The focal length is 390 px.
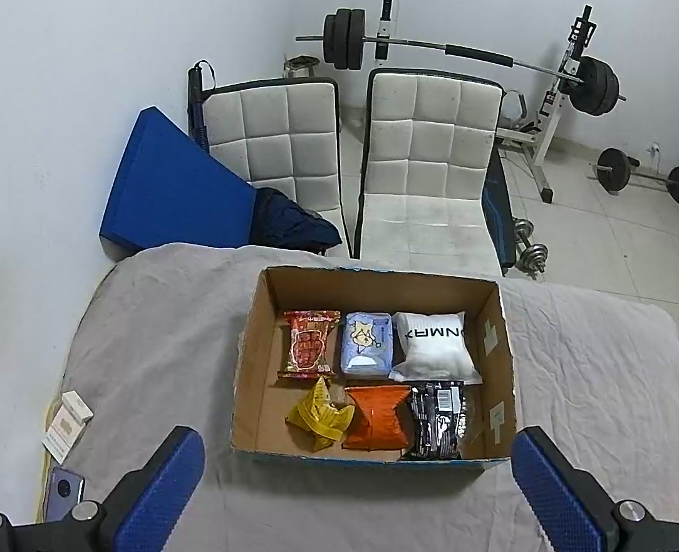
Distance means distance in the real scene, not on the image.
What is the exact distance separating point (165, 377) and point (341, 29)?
1588 millimetres

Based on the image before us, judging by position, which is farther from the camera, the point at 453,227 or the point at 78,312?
the point at 453,227

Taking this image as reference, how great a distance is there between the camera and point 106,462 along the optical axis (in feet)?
1.443

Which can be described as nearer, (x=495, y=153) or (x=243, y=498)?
(x=243, y=498)

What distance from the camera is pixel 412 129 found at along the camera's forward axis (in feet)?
3.504

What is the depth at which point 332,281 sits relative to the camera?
0.539 m

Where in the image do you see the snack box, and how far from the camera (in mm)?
(253, 369), 487 mm

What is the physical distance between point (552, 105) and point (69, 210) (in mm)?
2209

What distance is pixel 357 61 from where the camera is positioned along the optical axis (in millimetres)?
1612

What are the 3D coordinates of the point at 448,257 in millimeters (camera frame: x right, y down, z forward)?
(311, -57, 1073)

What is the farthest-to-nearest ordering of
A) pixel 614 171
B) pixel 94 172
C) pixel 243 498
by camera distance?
1. pixel 614 171
2. pixel 94 172
3. pixel 243 498

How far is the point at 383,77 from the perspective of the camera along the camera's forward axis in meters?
0.958

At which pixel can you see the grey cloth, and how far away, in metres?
(354,551), 0.392 metres

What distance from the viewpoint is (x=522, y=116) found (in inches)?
78.28

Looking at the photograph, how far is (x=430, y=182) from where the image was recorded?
1.193 meters

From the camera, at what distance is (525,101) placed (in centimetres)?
194.3

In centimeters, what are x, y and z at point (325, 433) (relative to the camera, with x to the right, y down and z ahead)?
(-1.9, 19.4, 45.0)

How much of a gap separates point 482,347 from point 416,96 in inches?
30.16

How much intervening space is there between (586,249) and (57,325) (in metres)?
2.113
